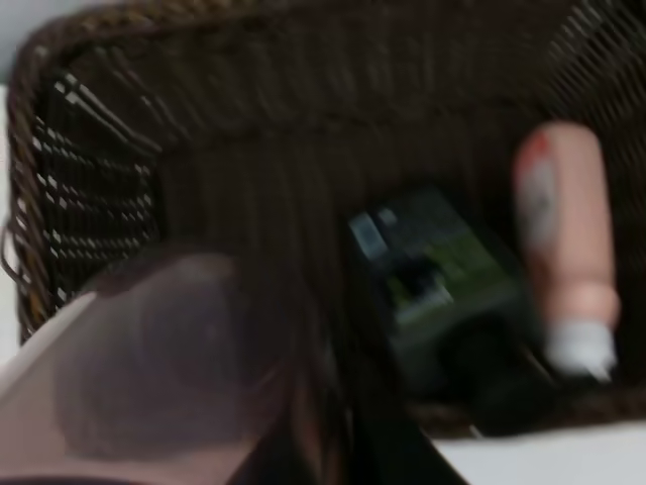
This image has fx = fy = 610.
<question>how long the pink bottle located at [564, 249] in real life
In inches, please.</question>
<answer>4.5 inches</answer>
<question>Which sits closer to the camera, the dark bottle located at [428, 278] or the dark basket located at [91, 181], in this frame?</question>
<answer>The dark bottle</answer>
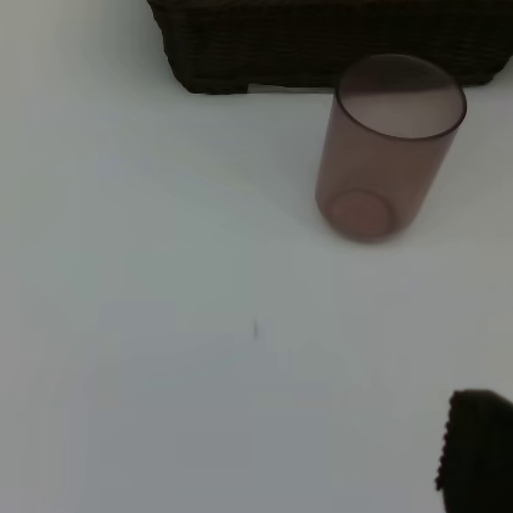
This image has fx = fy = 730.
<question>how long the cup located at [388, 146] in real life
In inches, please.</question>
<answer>4.2 inches</answer>
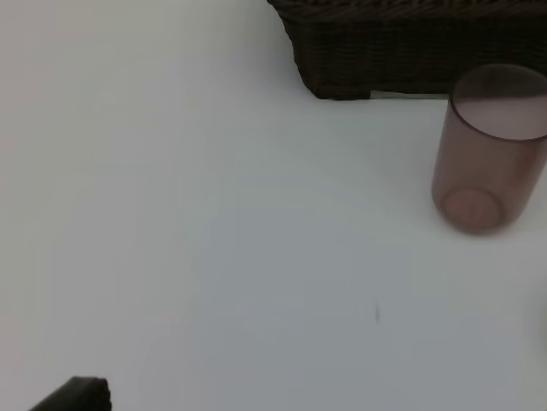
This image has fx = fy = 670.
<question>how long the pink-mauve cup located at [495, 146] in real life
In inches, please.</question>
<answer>4.2 inches</answer>
